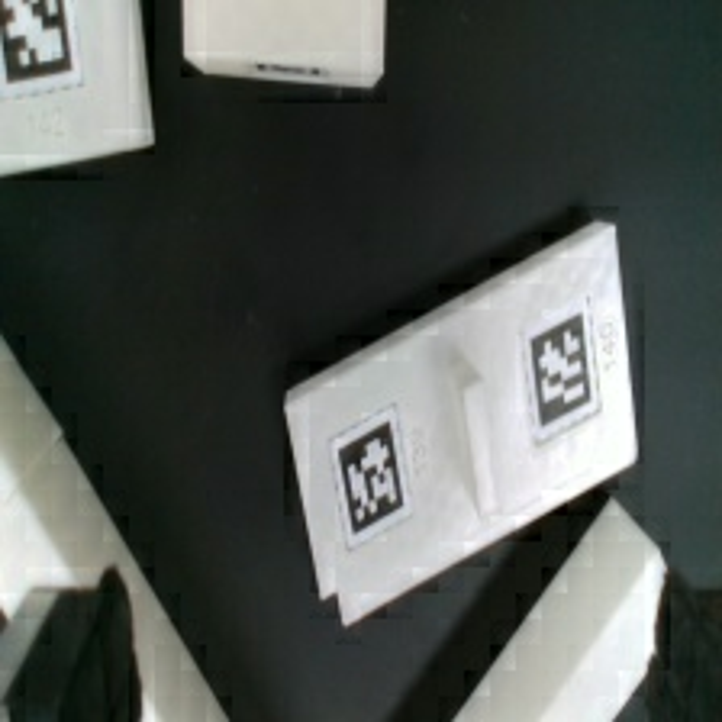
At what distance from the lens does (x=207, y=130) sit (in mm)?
177

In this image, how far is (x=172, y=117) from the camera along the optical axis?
17.5 centimetres

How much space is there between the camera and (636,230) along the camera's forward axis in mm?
198

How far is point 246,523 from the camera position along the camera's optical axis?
19.4 cm

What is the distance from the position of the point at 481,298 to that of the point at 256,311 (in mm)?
82

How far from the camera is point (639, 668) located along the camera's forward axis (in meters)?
0.184

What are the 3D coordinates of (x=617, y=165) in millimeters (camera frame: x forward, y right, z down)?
(195, 96, -41)

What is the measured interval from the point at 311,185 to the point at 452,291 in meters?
0.058

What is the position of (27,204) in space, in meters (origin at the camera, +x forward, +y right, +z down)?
(0.173, -0.115, -0.029)

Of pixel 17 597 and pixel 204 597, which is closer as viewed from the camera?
pixel 17 597

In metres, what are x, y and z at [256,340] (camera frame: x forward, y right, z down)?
(0.186, -0.040, -0.003)

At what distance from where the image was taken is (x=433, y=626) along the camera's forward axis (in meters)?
0.208

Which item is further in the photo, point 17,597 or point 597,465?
point 597,465

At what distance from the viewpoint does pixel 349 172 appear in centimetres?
18.4

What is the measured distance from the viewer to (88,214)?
175mm

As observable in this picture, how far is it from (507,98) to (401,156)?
41mm

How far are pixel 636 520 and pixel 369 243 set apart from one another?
0.426ft

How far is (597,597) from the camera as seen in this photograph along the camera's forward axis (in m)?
0.191

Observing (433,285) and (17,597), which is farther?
(433,285)

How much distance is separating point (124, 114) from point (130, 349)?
1.83 inches

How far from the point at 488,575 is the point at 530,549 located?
0.018 metres
